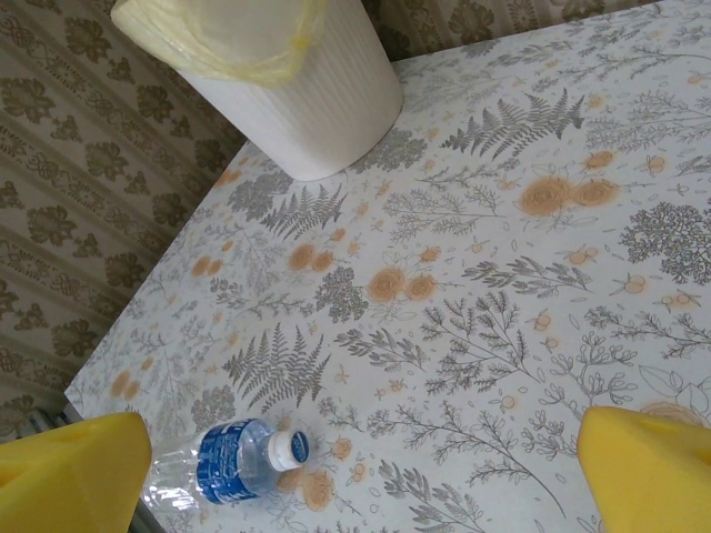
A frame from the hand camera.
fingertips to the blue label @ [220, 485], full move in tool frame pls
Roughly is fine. Travel 11cm left, 23cm down and 17cm forward.
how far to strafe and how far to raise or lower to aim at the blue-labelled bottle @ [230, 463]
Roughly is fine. Move 10cm left and 22cm down.
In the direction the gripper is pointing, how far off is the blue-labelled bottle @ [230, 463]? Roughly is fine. It's 18cm.
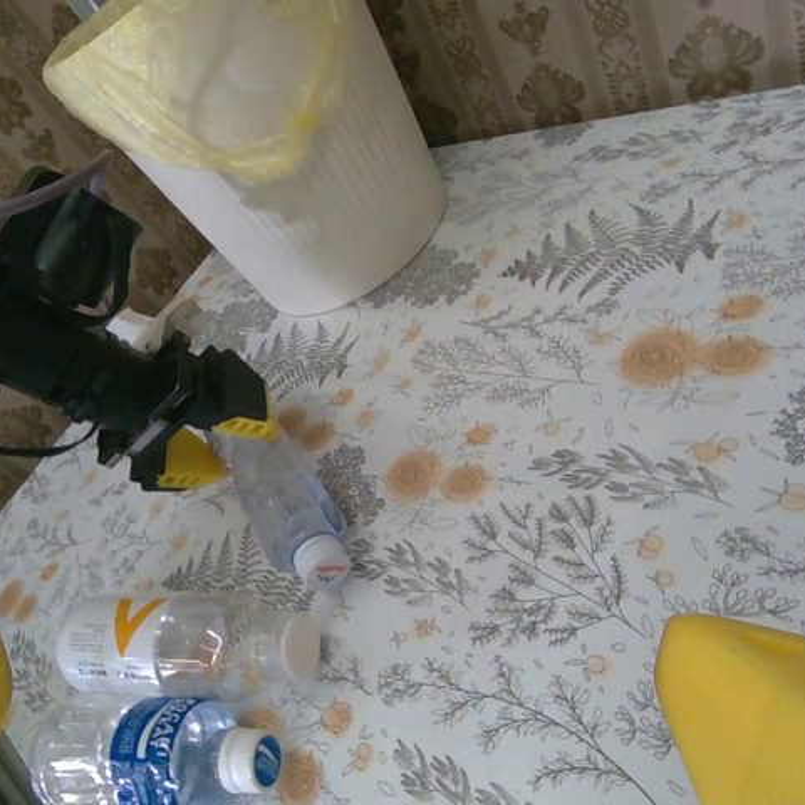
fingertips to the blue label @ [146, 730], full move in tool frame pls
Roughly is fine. Travel 10cm left, 24cm down and 18cm forward.
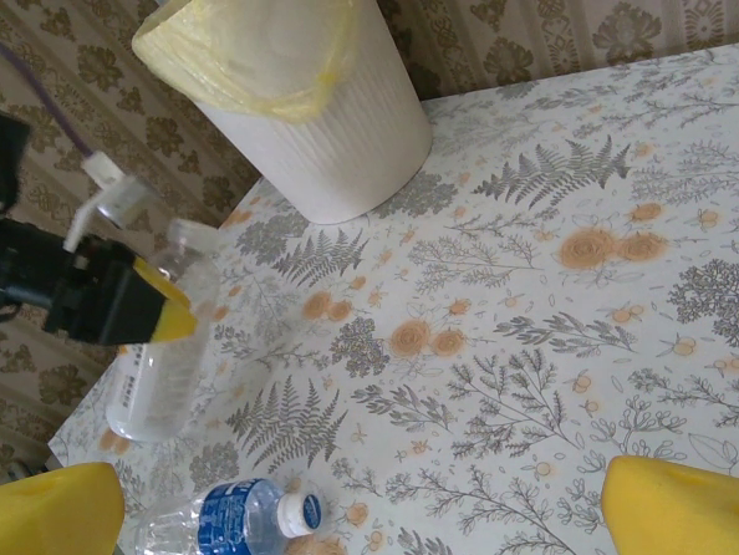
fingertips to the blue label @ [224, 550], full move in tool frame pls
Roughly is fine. Travel 10cm left, 24cm down and 17cm forward.
